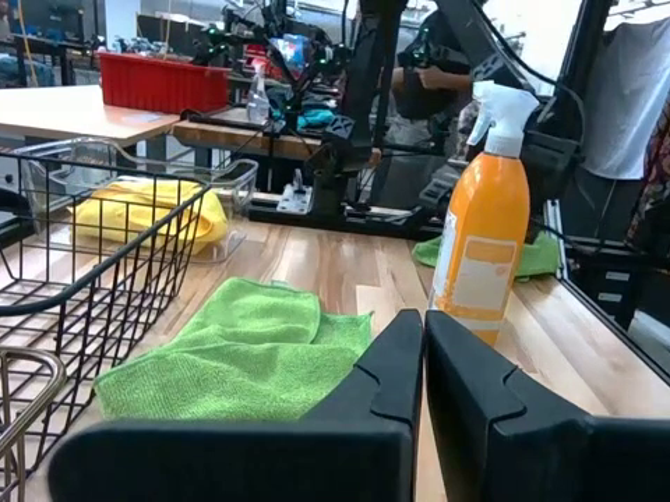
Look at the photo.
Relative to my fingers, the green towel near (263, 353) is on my left.
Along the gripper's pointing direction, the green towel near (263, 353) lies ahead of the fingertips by 22.2 cm.
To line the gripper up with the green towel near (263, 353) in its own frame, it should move 11.1 cm left and 14.6 cm down.
